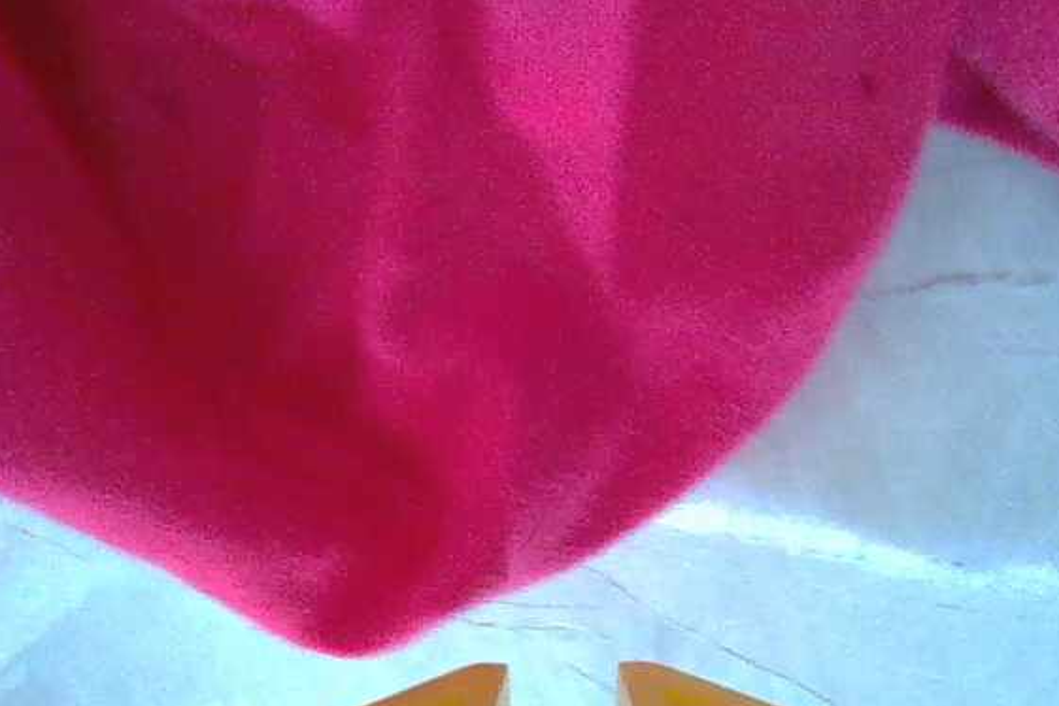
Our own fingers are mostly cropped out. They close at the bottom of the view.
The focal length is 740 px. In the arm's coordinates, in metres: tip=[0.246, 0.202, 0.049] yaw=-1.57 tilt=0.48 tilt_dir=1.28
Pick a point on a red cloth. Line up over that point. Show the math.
Red cloth: pixel (376, 282)
Spot straight below the gripper: (668, 556)
Offset right in the picture ≈ -0.053 m
Offset up in the picture ≈ 0.045 m
Picture right, in the arm's axes = (cos(yaw), sin(yaw)) = (cos(-1.57), sin(-1.57)) = (0.001, -1.000)
Picture up, in the arm's axes = (-sin(yaw), cos(yaw)) = (1.000, 0.001)
Move = offset right * picture right + offset up * picture up = -0.053 * (0.001, -1.000) + 0.045 * (1.000, 0.001) = (0.045, 0.053) m
Goal = tip + move = (0.246, 0.202) + (0.045, 0.053) = (0.291, 0.255) m
Distance to move = sqrt(0.045^2 + 0.053^2) = 0.070 m
Lined up to begin with (within 0.02 m)? 0.070 >= 0.02, so no
